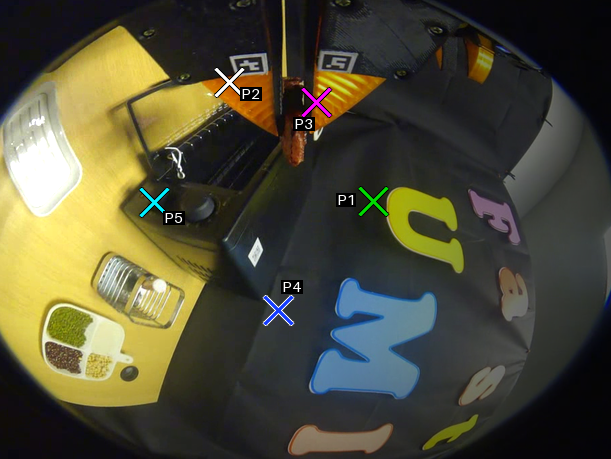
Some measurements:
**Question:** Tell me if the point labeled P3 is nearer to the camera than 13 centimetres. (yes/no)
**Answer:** yes

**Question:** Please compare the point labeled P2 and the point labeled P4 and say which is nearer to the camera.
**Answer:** the point labeled P2

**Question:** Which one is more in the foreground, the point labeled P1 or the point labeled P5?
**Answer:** the point labeled P5

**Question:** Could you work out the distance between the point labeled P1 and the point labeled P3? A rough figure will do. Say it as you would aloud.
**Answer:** sixty-two centimetres

